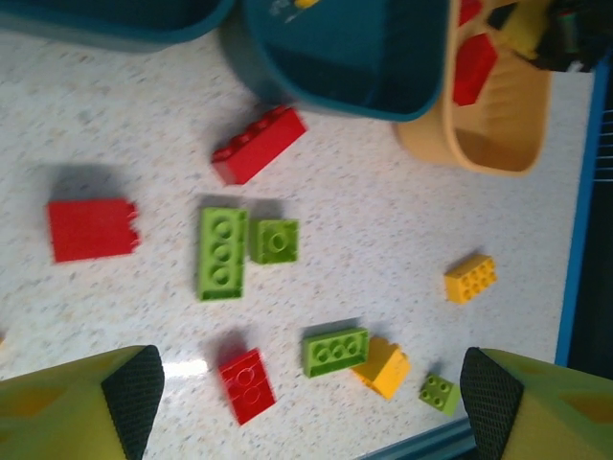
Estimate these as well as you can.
[request] After rotating the photo 90 degrees counterclockwise, is the red lego at pixel column 247, row 153 higher or lower than the small green lego at pixel column 341, row 350? Format: JSON
[reply] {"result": "lower"}
[request] Trimming the picture strip by strip from its top, does the red lego at pixel column 247, row 153 survive longer than the small green lego at pixel column 341, row 350? Format: JSON
[reply] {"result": "no"}
[request] Is the statement 'the red lego at pixel column 247, row 153 is to the left of the gripper, as the camera sees it' false or true? Format: JSON
[reply] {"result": "true"}
